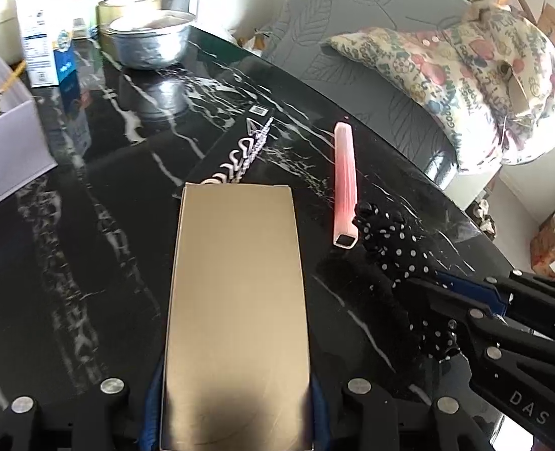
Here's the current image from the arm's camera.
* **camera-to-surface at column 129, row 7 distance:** 0.335 m
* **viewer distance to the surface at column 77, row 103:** 0.229 m
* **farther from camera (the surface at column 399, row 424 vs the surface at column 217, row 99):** The surface at column 217, row 99
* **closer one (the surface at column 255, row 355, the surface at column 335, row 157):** The surface at column 255, row 355
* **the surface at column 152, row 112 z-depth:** 0.238 m
